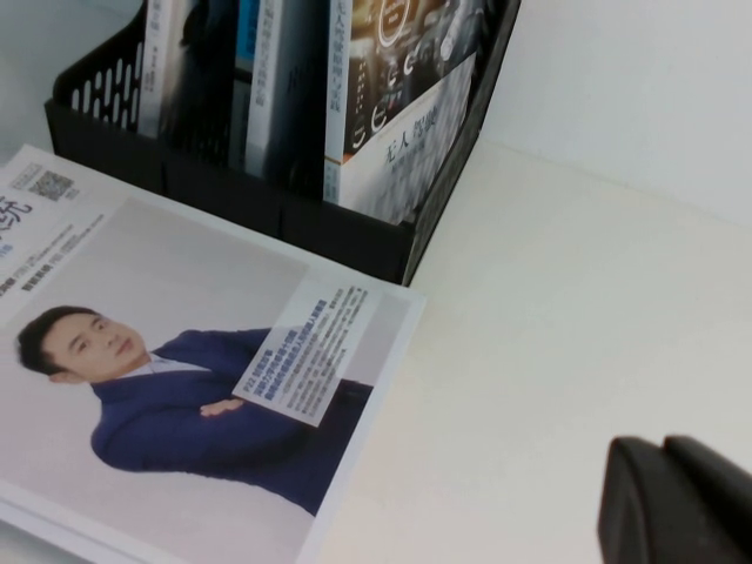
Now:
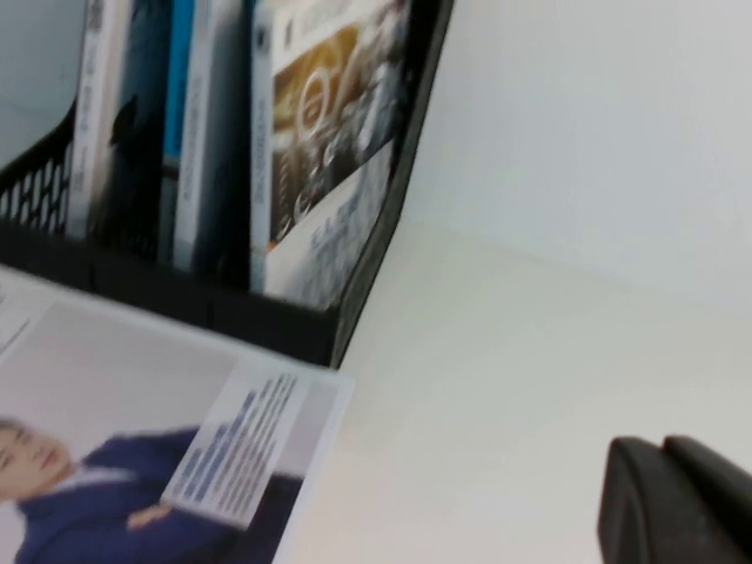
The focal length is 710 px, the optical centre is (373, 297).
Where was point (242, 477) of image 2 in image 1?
[311, 381]
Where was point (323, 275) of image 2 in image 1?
[394, 190]
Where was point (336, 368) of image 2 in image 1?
[407, 283]
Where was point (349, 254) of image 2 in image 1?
[425, 169]
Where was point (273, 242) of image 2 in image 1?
[347, 154]
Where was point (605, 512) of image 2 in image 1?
on the gripper
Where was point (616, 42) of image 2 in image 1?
out of view
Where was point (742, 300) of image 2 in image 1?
out of view
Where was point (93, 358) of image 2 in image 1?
[166, 257]
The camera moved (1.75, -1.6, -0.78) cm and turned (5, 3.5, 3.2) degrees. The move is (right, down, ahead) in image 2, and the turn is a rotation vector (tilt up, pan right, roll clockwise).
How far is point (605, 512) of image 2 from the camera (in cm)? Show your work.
In image 1: it moves with the camera, so can't triangulate
Depth ≈ 11.8 cm
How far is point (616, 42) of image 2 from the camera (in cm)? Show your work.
In image 1: out of view, so can't triangulate
Depth ≈ 55.9 cm
